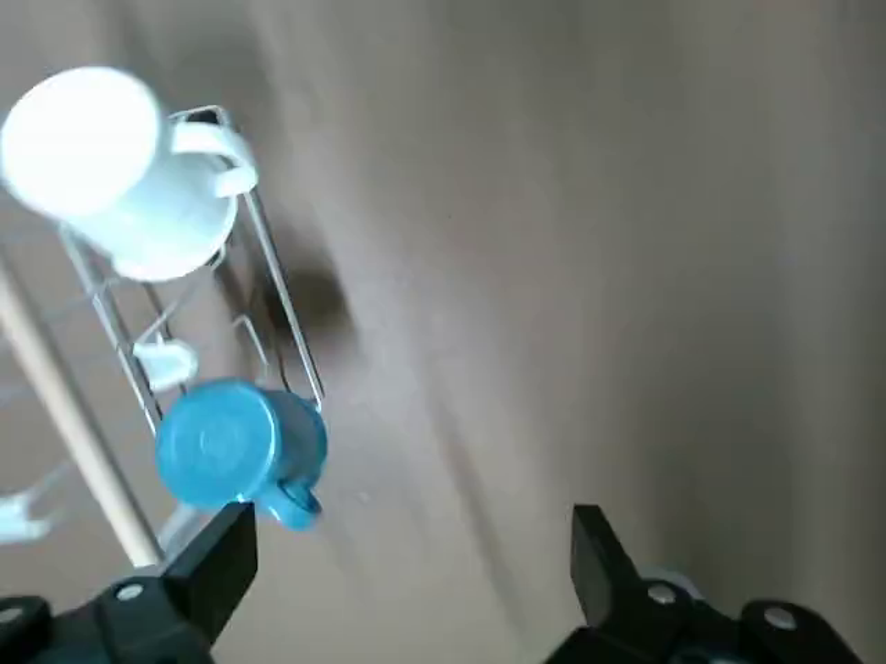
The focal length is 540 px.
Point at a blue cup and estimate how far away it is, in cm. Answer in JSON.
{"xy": [240, 444], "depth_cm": 26.7}
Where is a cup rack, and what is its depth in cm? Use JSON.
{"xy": [281, 298], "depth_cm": 39.8}
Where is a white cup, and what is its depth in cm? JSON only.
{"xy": [132, 173], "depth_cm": 21.1}
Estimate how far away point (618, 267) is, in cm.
41.0
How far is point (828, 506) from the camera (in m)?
0.499
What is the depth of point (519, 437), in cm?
45.4
